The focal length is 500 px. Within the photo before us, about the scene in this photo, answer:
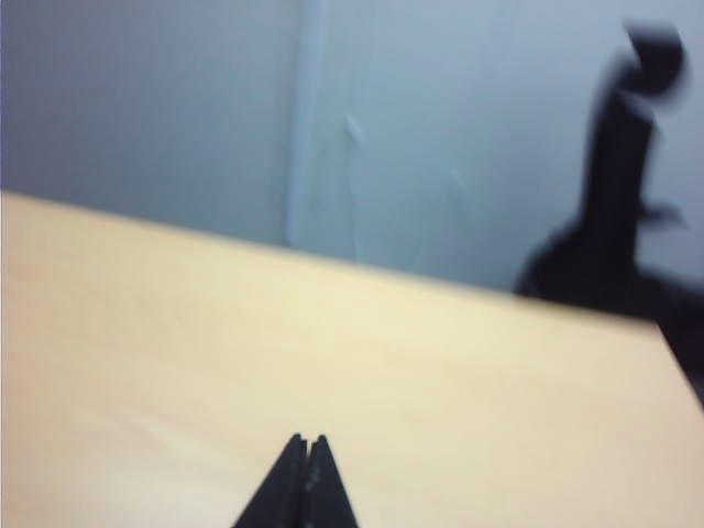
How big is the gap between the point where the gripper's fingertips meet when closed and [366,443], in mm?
405

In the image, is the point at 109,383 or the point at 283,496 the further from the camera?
the point at 109,383

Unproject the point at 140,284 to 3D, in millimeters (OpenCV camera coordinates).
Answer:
(-296, 30, 681)

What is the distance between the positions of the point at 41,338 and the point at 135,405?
0.535ft

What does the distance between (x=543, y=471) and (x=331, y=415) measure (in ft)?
0.687

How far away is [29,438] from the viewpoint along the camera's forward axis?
17.07 inches

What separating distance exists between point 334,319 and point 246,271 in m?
0.174

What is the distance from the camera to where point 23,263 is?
693 mm

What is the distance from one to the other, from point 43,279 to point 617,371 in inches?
29.76

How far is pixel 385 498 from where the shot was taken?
0.425 meters

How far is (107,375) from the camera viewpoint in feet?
1.696

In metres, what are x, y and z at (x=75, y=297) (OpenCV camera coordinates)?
(-0.357, 0.044, 0.635)

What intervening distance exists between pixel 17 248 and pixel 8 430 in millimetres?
386

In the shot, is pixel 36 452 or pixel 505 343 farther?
pixel 505 343

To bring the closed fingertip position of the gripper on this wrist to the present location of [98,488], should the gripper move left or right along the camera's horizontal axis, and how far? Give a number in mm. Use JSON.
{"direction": "left", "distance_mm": 197}

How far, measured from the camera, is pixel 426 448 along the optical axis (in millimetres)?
482

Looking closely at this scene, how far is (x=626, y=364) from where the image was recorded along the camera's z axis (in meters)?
0.659

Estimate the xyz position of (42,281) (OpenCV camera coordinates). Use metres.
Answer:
(-0.415, 0.024, 0.660)

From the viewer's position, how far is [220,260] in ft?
2.530

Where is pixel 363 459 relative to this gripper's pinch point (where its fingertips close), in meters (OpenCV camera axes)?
(0.014, 0.143, 0.364)

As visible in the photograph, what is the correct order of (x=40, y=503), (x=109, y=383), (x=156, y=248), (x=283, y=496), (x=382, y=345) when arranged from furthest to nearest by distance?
1. (x=156, y=248)
2. (x=382, y=345)
3. (x=109, y=383)
4. (x=40, y=503)
5. (x=283, y=496)

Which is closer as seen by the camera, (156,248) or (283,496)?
(283,496)

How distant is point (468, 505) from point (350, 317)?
0.974 ft

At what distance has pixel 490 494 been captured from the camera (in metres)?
0.443

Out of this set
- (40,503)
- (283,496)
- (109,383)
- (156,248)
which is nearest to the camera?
(283,496)

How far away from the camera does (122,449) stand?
17.20 inches
